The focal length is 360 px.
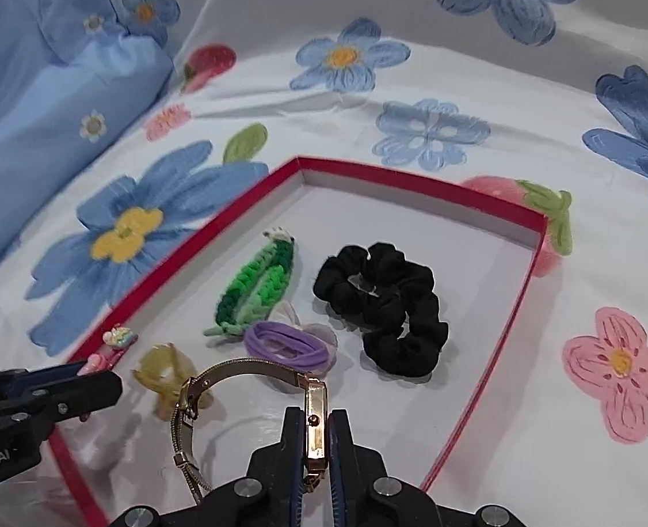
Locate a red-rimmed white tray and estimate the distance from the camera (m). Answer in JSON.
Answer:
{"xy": [457, 334], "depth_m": 0.178}

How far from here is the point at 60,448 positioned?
145mm

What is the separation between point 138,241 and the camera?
30.3 centimetres

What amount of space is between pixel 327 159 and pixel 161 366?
21.0 cm

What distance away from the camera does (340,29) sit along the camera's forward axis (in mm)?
395

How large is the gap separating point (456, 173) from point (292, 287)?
170mm

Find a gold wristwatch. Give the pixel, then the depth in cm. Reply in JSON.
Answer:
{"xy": [247, 387], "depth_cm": 17.7}

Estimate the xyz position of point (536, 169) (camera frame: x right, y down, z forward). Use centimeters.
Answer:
(17.9, -8.8, 25.6)

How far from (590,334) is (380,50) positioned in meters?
0.37

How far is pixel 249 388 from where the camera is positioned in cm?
17.7

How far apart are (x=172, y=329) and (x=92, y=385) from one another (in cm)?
8.3

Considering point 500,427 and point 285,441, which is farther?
point 500,427

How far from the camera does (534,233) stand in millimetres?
207

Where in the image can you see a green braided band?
(258, 289)

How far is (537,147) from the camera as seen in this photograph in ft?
0.89

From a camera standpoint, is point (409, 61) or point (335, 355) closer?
point (335, 355)

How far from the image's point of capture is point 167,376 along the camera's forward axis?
0.16 m

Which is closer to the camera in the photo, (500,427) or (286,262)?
(500,427)

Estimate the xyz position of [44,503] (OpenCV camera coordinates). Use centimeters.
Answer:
(-16.3, 12.8, 11.9)

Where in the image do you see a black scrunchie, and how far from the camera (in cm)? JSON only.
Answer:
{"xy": [385, 306], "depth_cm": 17.4}

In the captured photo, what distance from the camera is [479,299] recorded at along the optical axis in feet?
0.63
